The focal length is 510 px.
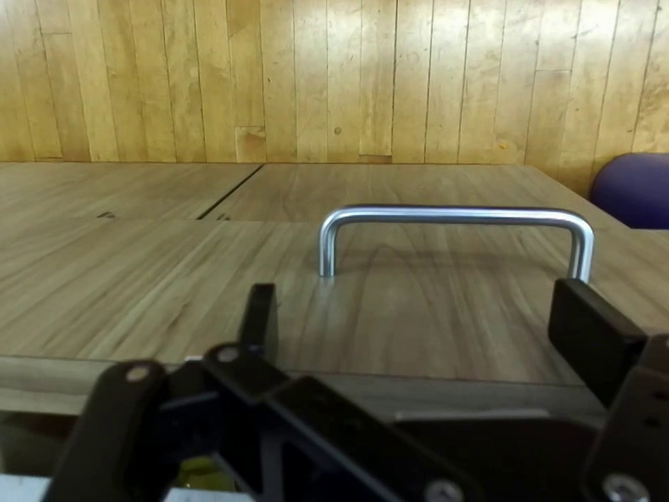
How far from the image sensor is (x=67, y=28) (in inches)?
34.86

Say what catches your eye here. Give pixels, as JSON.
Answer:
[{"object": "silver bar handle", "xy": [454, 215]}]

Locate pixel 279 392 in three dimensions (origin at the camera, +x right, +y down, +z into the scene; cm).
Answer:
(-1.0, 2.6, 9.3)

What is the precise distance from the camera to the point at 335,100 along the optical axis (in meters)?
0.887

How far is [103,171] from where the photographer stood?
0.798 meters

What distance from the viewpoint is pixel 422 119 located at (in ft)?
2.910

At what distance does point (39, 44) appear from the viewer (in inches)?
35.38

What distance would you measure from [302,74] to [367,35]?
127mm

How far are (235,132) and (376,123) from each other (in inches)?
10.05

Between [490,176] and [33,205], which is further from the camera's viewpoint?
[490,176]

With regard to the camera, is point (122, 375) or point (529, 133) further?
point (529, 133)

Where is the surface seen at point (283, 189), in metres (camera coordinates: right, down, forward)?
(-0.069, -0.083, 0.683)

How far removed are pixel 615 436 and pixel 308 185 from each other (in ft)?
2.135

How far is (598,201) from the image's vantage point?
86.0cm

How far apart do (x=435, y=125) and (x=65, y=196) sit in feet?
1.953

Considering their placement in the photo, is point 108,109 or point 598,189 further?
point 108,109

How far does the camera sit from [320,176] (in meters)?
0.767

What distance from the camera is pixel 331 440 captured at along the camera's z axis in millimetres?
80
